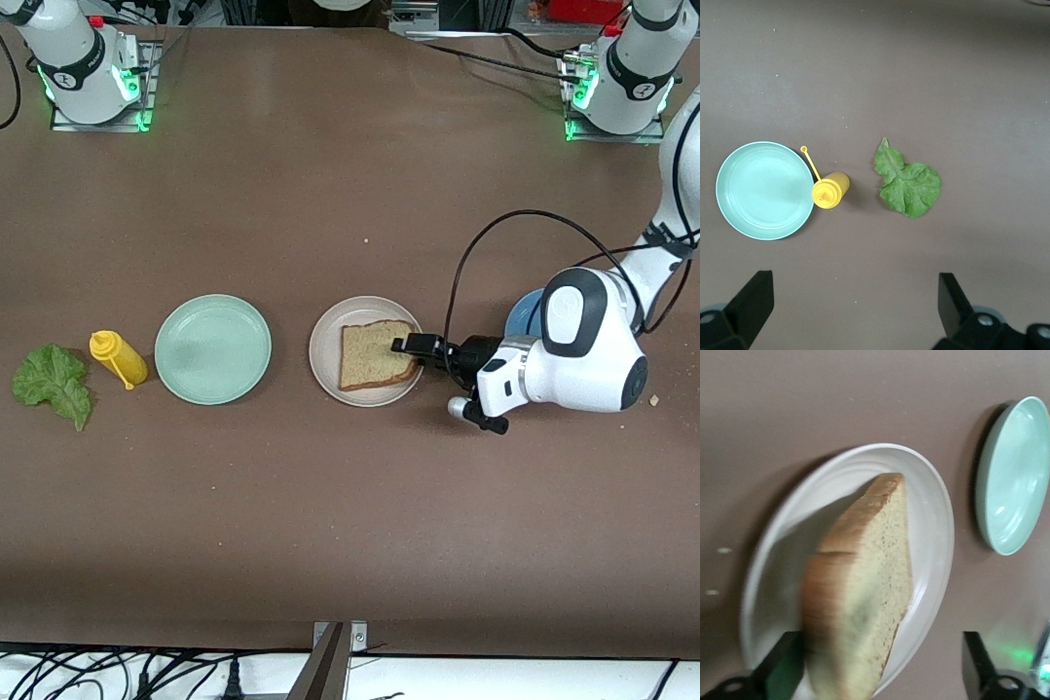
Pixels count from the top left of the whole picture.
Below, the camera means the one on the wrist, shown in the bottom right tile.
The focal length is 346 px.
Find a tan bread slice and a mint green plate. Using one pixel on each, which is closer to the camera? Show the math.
Tan bread slice: pixel (857, 608), depth: about 18.5 cm
Mint green plate: pixel (1016, 476), depth: about 47.2 cm
Compare the depths: 18.5 < 47.2
Closer: tan bread slice
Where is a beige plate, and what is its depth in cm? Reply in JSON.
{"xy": [931, 506], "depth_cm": 30.9}
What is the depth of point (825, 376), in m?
0.217
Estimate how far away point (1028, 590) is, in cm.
65.5
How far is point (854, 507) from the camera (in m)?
0.224
